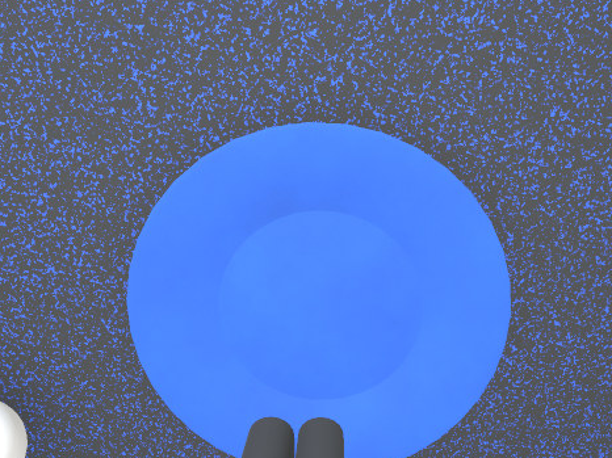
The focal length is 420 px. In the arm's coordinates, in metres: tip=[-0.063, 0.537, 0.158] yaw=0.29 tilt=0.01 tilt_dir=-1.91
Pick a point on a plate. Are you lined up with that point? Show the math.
Plate: pixel (319, 291)
Going straight down, the gripper lands at: (315, 296)
Offset right in the picture ≈ 0.002 m
Offset up in the picture ≈ 0.003 m
Picture right, in the arm's axes = (cos(yaw), sin(yaw)) = (cos(0.29), sin(0.29)) = (0.958, 0.286)
Picture up, in the arm's axes = (-sin(yaw), cos(yaw)) = (-0.286, 0.958)
Move = offset right × picture right + offset up × picture up = 0.002 × (0.958, 0.286) + 0.003 × (-0.286, 0.958) = (0.001, 0.003) m
Target = tip + move = (-0.063, 0.537) + (0.001, 0.003) = (-0.062, 0.540) m
Distance to move = √(0.001² + 0.003²) = 0.003 m
Lined up (within 0.02 m)? 0.003 < 0.02, so yes
